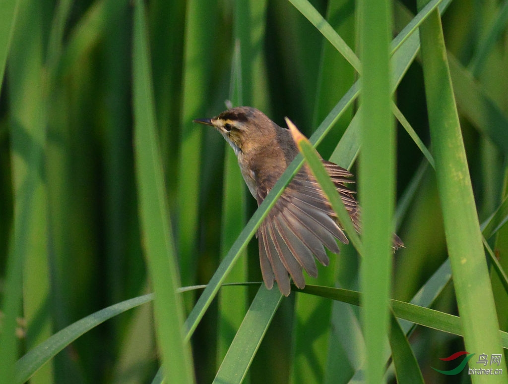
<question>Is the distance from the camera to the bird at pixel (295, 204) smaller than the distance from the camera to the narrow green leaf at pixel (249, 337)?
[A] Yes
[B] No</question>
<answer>[B]</answer>
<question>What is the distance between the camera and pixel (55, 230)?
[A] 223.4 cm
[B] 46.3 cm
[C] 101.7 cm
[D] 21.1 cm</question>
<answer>[B]</answer>
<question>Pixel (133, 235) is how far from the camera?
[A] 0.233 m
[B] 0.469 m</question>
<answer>[B]</answer>
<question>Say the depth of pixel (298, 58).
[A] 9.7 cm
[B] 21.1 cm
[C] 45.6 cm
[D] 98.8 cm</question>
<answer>[C]</answer>
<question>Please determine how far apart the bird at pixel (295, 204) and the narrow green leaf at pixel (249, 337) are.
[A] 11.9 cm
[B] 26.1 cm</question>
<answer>[A]</answer>
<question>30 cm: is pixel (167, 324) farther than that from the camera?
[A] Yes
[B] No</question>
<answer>[B]</answer>
